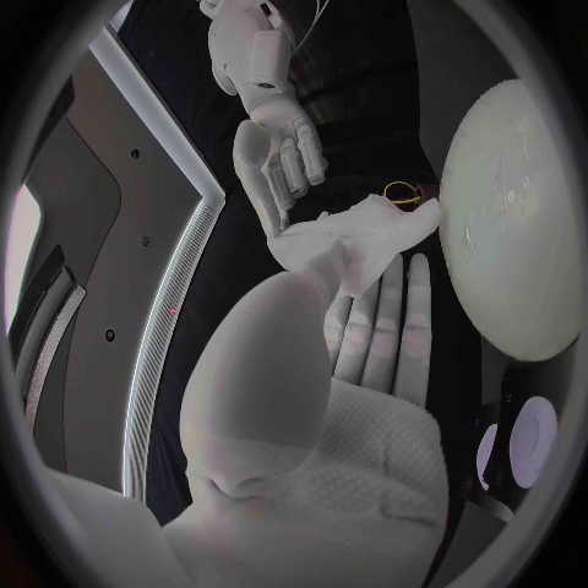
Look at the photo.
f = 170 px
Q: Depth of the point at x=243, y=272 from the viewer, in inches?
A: around 39.3 in
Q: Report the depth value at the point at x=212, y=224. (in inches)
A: around 54.4 in
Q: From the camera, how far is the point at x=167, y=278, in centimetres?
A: around 112.3 cm
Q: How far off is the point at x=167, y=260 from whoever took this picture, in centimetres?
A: around 110.3 cm
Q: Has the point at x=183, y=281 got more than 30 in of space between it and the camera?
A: yes
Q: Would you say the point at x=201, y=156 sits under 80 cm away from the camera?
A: no
